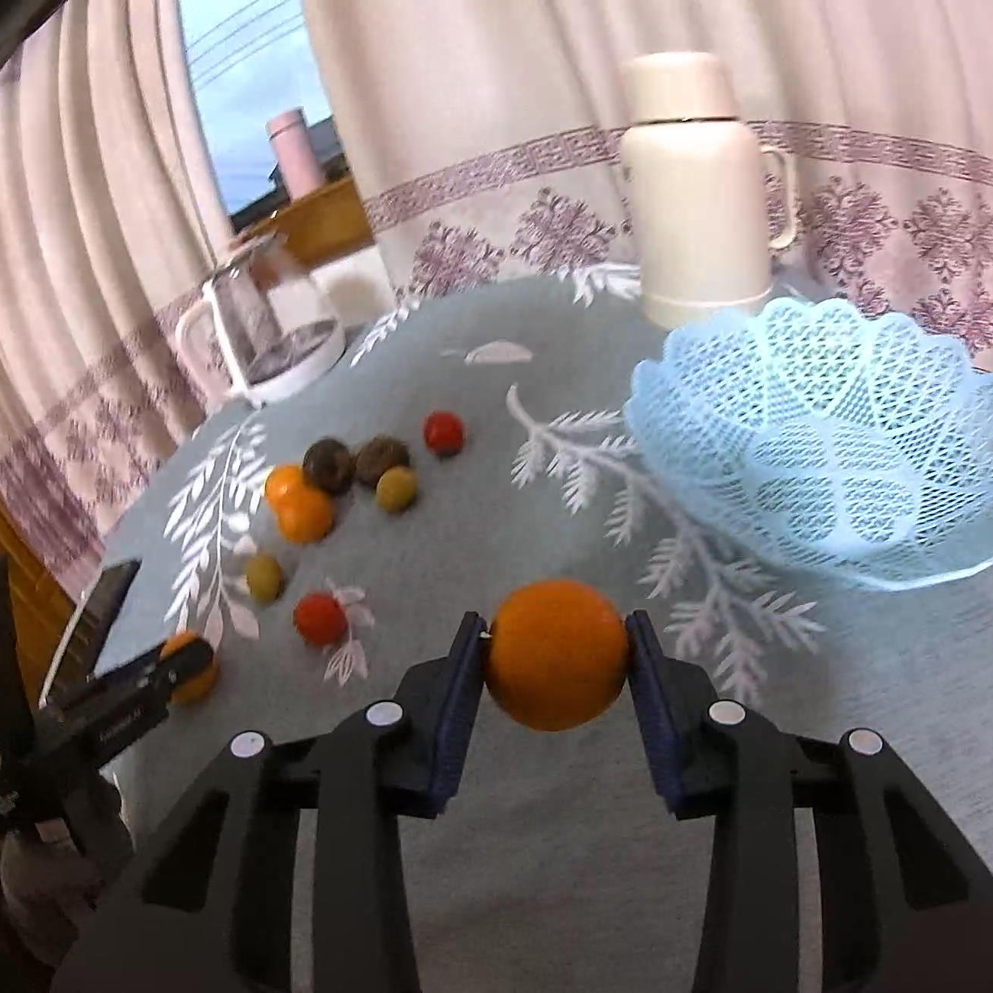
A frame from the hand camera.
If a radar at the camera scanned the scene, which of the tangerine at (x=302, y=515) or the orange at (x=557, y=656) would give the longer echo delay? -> the tangerine
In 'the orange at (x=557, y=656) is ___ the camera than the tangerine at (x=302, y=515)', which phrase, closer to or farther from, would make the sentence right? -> closer to
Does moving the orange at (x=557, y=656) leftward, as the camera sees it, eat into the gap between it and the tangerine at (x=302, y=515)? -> yes
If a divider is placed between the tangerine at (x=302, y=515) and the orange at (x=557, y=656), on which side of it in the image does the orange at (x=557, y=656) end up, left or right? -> right
